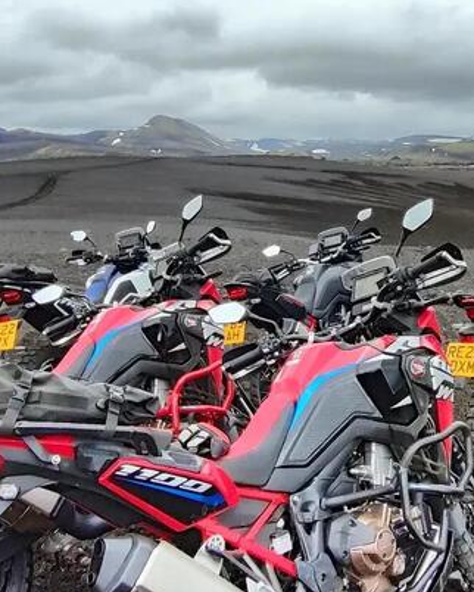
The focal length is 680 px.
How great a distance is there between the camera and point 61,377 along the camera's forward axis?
282 centimetres

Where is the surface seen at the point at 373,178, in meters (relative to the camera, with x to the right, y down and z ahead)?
(8.10, -6.88, 38.77)

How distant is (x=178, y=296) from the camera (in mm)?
7194

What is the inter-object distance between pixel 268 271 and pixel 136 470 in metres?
4.64

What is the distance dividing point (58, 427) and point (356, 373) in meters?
1.45

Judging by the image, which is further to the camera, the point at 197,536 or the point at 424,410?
the point at 424,410

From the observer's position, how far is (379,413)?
336 cm

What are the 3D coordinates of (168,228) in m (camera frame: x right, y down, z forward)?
(-2.00, -2.07, 21.06)

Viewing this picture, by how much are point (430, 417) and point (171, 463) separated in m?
1.57

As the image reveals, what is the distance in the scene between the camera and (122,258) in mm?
8058

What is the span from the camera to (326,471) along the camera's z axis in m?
3.14

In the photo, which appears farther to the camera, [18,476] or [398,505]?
[398,505]

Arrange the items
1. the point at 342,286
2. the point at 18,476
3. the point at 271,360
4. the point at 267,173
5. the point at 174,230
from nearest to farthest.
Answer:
the point at 18,476 < the point at 271,360 < the point at 342,286 < the point at 174,230 < the point at 267,173

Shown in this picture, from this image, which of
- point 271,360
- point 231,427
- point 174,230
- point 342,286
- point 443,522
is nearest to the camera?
point 443,522

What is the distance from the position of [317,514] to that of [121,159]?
53.1m

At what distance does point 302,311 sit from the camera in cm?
646

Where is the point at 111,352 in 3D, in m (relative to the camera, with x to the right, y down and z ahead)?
(-1.01, 0.46, 5.82)

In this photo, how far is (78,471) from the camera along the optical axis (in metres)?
2.58

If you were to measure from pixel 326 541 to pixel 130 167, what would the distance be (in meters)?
42.2

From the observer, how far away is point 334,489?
3.17 meters

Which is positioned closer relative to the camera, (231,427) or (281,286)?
(231,427)

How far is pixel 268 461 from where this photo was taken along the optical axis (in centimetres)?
302

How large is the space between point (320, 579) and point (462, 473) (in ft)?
3.33
